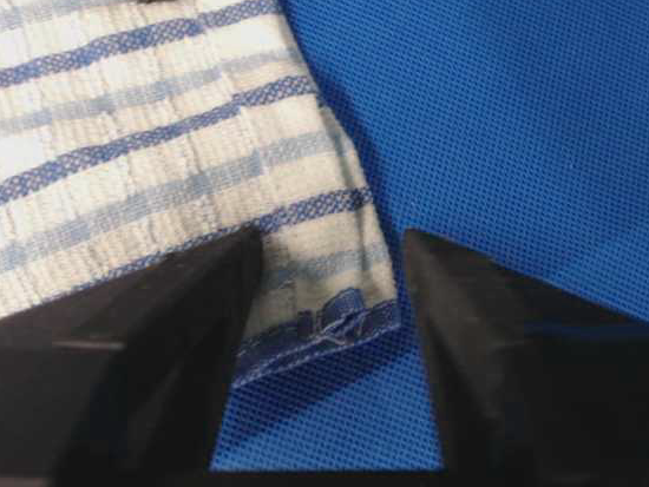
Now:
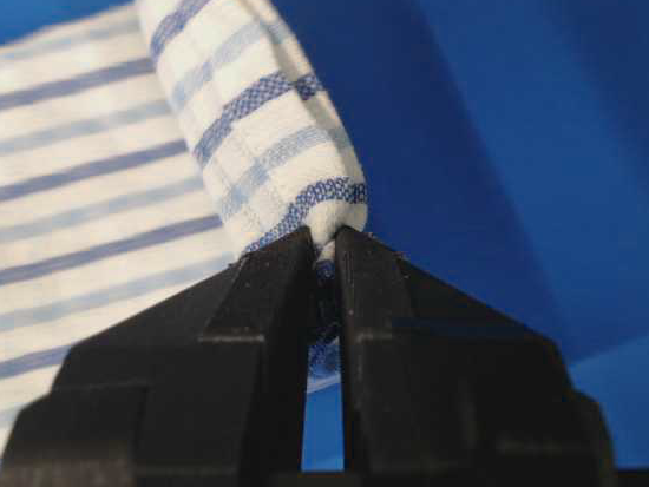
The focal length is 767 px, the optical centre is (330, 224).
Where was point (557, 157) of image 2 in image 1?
hidden
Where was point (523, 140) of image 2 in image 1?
hidden
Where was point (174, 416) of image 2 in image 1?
on the gripper
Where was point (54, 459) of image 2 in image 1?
on the gripper
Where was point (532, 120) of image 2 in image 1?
hidden
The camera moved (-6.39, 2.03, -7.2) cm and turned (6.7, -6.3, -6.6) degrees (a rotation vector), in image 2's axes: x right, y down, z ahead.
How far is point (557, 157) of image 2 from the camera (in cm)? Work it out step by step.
Same point in image 1: hidden, so can't triangulate
Estimated depth ~ 25.3 cm
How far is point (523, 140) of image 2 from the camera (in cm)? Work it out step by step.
Same point in image 1: hidden, so can't triangulate
Estimated depth ~ 25.5 cm
